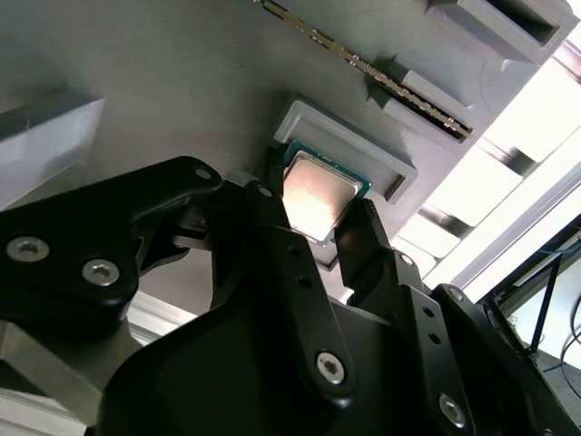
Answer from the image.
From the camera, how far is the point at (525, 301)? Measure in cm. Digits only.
108.9
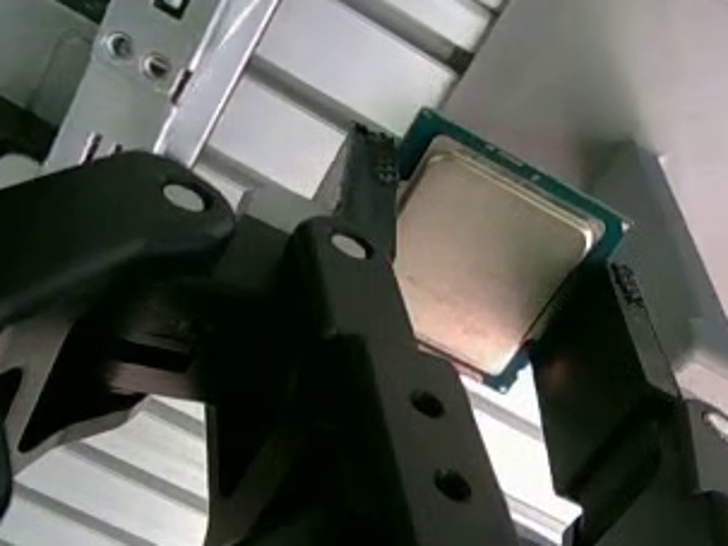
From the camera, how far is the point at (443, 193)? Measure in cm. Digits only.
14.3
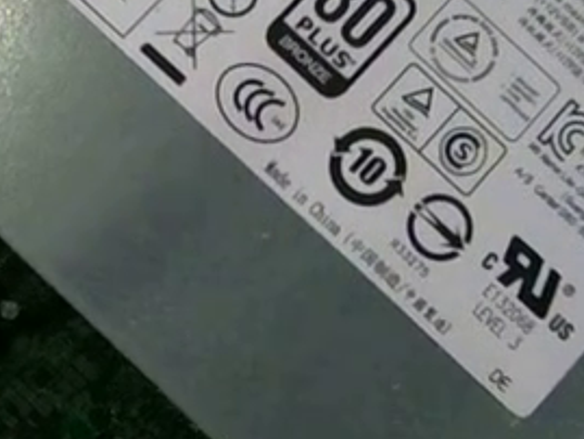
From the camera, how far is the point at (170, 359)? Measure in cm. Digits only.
7.3
